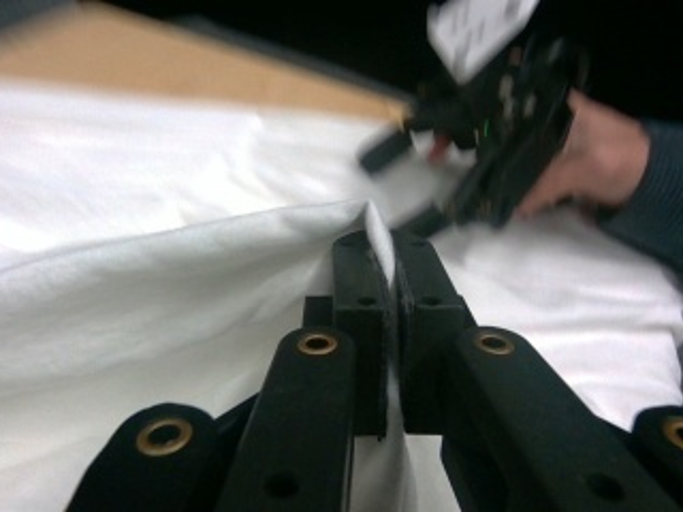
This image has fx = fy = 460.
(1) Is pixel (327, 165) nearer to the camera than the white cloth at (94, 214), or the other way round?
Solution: the white cloth at (94, 214)
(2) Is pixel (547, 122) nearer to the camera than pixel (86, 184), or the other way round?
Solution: pixel (547, 122)
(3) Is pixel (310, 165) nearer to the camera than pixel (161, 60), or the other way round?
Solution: pixel (310, 165)
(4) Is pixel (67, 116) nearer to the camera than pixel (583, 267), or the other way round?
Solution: pixel (583, 267)
